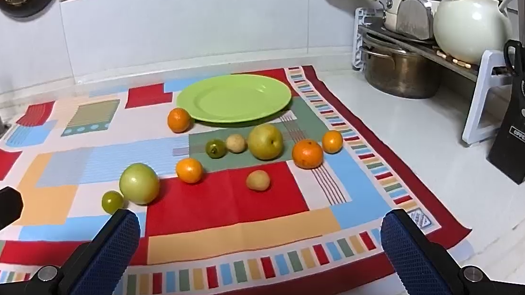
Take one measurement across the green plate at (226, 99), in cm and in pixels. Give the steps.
Physical span: about 21.9 cm
Opposite edges: (176, 104), (289, 92)
Span in pixels = sqrt((289 - 176)^2 + (104 - 92)^2) = 114 px
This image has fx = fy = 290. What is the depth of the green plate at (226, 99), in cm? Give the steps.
Distance = focal length * physical span / span in pixels = 290 * 21.9 / 114 = 55.7 cm
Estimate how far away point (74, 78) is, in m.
0.611
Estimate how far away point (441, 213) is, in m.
0.297
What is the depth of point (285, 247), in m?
0.278
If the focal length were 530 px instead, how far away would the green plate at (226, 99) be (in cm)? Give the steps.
Distance = focal length * physical span / span in pixels = 530 * 21.9 / 114 = 101.8 cm
